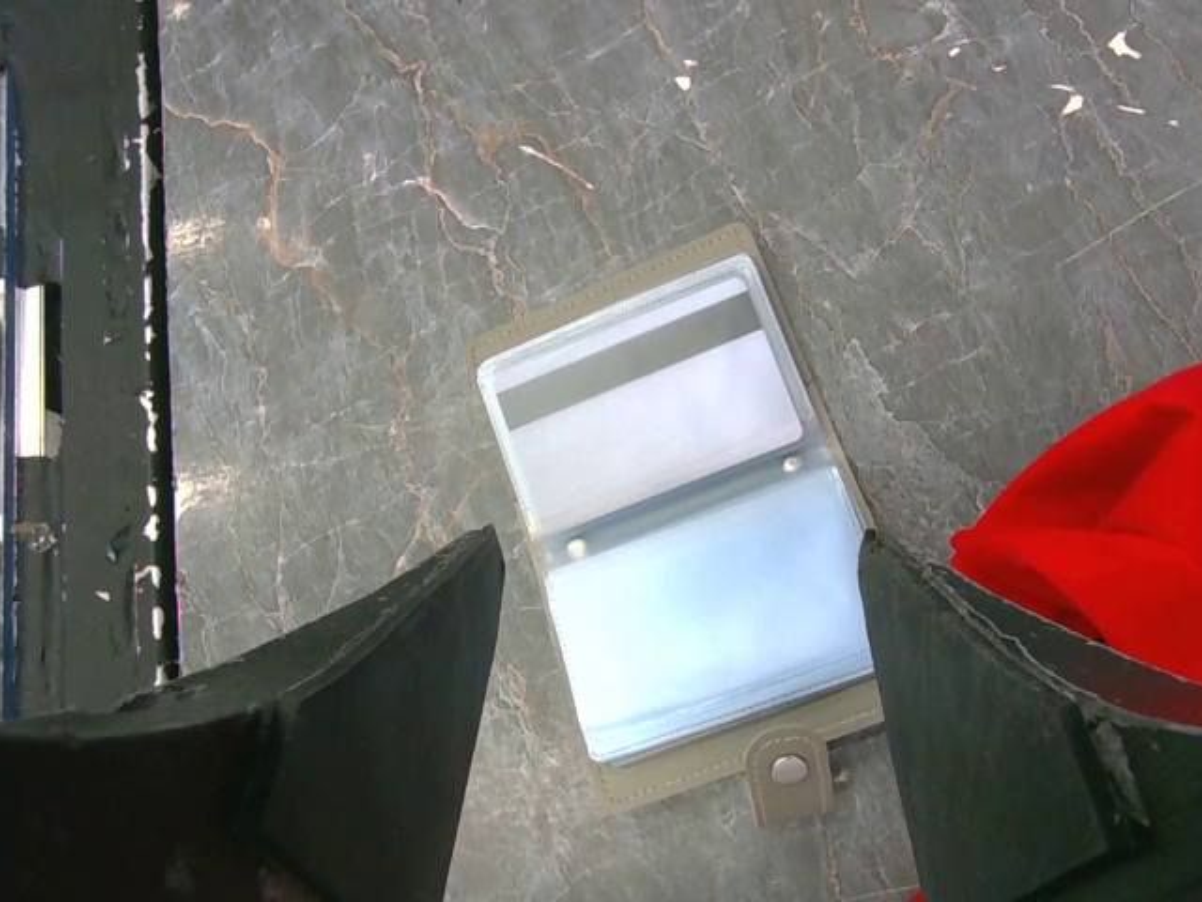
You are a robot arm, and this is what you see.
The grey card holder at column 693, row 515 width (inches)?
The grey card holder at column 693, row 515: about 3.9 inches.
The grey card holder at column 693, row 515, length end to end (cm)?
17.3 centimetres or so.
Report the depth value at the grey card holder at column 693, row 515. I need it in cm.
The camera is 24.5 centimetres from the grey card holder at column 693, row 515.
